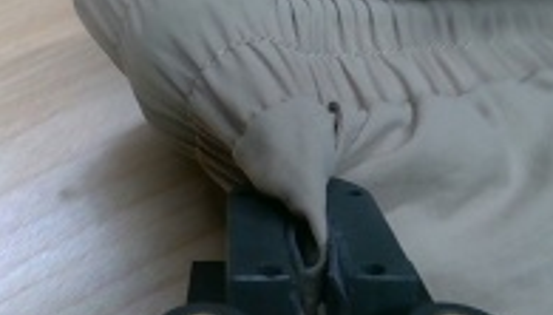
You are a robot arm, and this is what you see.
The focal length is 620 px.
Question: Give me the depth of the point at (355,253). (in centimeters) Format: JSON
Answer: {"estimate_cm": 8.5}

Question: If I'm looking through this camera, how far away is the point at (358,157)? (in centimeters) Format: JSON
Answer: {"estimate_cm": 14.4}

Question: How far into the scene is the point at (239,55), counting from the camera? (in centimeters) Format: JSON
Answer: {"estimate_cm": 10.9}

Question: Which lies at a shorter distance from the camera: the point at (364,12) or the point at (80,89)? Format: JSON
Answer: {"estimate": "point at (80,89)"}

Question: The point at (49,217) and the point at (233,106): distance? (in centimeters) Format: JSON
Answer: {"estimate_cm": 5.3}

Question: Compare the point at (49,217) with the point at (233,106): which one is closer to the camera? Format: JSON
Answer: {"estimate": "point at (233,106)"}

